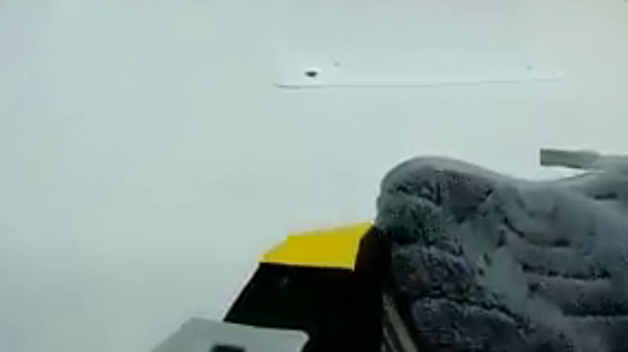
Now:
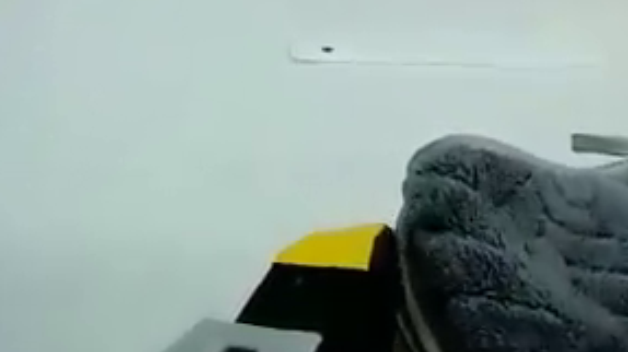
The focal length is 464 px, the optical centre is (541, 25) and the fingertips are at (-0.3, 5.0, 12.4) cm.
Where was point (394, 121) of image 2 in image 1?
[373, 140]
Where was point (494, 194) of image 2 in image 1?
[455, 209]
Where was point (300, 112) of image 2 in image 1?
[285, 135]
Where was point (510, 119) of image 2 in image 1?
[482, 137]
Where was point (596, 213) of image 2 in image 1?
[555, 223]
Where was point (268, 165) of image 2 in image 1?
[255, 184]
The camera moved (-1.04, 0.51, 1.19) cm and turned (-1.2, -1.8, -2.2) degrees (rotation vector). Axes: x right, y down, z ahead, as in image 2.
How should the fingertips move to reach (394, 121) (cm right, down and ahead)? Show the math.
Match in image 1: (373, 140)
Lens distortion: too large to triangulate
Depth by eye ~ 25.4 cm
Right of the camera ~ -8.4 cm
Down from the camera ~ 5.5 cm
From the fingertips = (right, down, depth) - fingertips = (-8.4, 5.5, 25.4) - (-0.3, 5.0, 12.4) = (-8.1, 0.5, 13.0) cm
Between the fingers? no
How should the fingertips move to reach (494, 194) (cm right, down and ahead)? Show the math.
Match in image 1: (455, 209)
Lens distortion: too large to triangulate
Depth by eye ~ 11.1 cm
Right of the camera ~ -1.2 cm
Down from the camera ~ 4.3 cm
From the fingertips = (right, down, depth) - fingertips = (-1.2, 4.3, 11.1) - (-0.3, 5.0, 12.4) = (-0.9, -0.7, -1.3) cm
Between the fingers? yes
